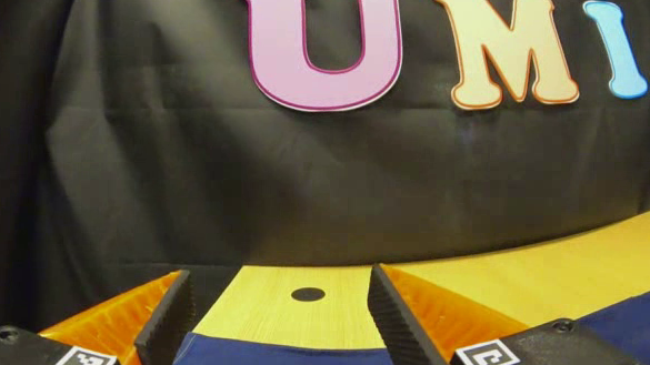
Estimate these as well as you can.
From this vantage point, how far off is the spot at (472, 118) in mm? 643
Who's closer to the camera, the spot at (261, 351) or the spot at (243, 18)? spot at (261, 351)
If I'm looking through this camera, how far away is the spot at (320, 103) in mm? 605
